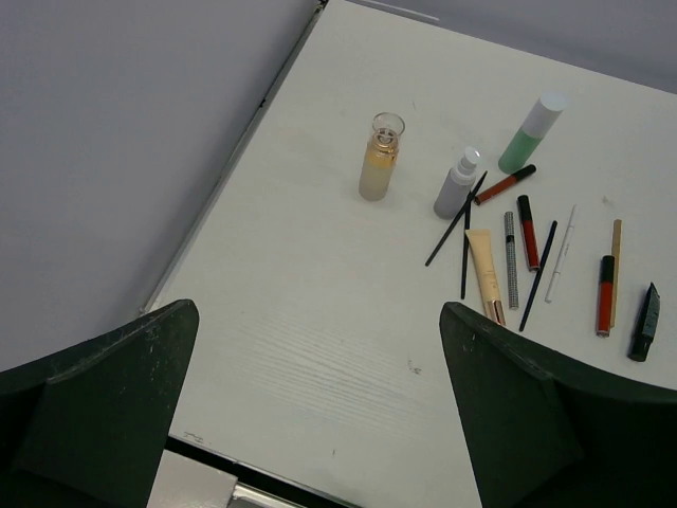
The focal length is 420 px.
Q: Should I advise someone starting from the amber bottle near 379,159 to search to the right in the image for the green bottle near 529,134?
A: yes
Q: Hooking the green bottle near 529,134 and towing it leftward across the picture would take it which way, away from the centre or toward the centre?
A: toward the centre
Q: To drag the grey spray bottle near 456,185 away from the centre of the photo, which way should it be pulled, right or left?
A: right
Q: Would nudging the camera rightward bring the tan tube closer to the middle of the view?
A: yes
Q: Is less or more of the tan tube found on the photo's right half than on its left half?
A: more
